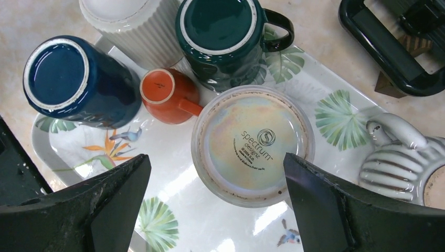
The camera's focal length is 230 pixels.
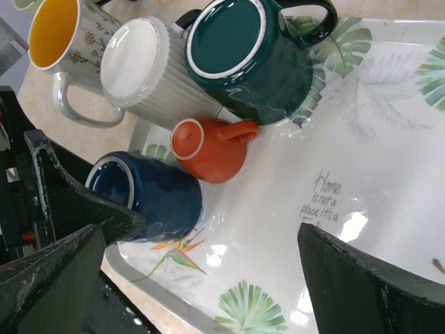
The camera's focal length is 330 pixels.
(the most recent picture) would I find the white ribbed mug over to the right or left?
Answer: left
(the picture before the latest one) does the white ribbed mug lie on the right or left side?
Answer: left
